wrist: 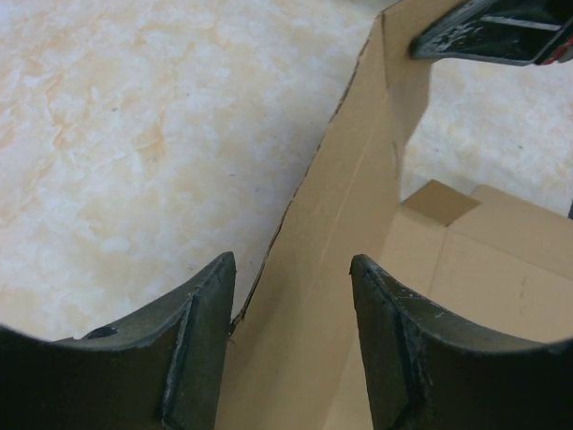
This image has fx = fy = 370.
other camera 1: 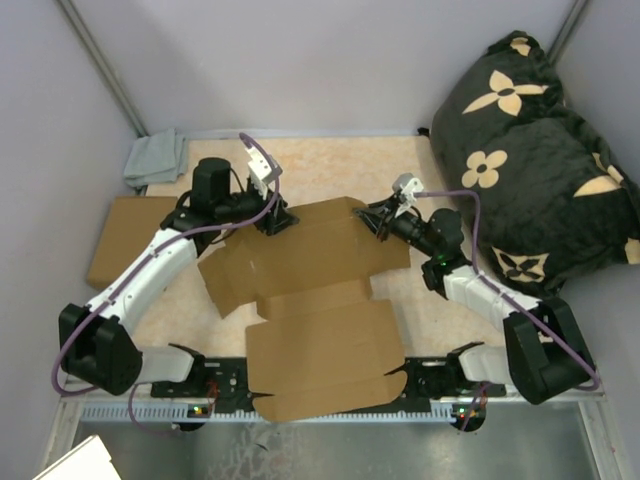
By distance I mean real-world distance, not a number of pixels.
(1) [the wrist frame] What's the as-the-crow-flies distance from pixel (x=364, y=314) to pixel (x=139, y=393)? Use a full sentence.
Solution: As the crow flies, pixel (x=364, y=314) to pixel (x=139, y=393) is 3.2 in.
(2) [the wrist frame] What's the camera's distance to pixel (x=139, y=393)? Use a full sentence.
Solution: From where the picture was taken, pixel (x=139, y=393) is about 2.4 in away.
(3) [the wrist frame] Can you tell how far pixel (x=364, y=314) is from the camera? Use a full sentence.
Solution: Relative to the camera, pixel (x=364, y=314) sits at a depth of 4.9 in.
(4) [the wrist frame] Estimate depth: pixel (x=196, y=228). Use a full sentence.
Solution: The depth of pixel (x=196, y=228) is 14.5 in.
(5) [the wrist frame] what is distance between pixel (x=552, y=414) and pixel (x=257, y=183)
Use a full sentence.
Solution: The 3D distance between pixel (x=552, y=414) and pixel (x=257, y=183) comes to 14.3 in.
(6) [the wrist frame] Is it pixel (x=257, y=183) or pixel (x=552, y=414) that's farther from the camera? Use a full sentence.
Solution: Looking at pixel (x=257, y=183) and pixel (x=552, y=414), the one further back is pixel (x=257, y=183).
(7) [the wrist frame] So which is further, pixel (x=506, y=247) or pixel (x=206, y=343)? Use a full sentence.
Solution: Of pixel (x=506, y=247) and pixel (x=206, y=343), the more remote from the camera is pixel (x=506, y=247).
